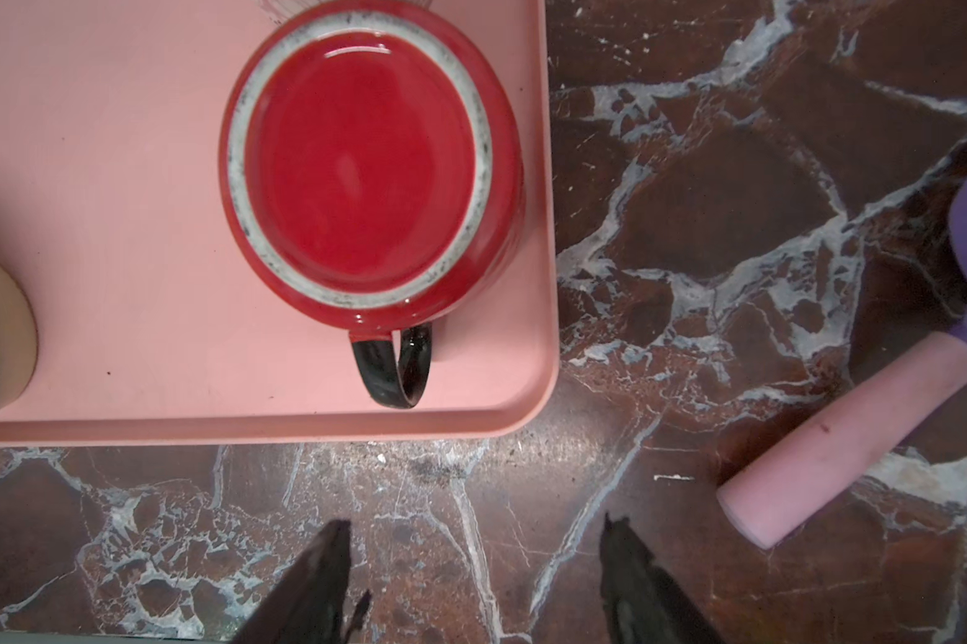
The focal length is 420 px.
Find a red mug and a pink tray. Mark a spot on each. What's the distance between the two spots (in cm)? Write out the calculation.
Red mug: at (371, 160), depth ≈ 10.9 cm
Pink tray: at (86, 36), depth ≈ 20.4 cm
Difference across the image ≈ 18.4 cm
Depth difference = 20.4 - 10.9 = 9.5 cm
Total distance = √(difference across the image² + depth difference²) = √(18.4² + 9.5²) = 20.7 cm
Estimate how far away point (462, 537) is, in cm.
20.7
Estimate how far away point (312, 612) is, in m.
0.071
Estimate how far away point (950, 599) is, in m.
0.184
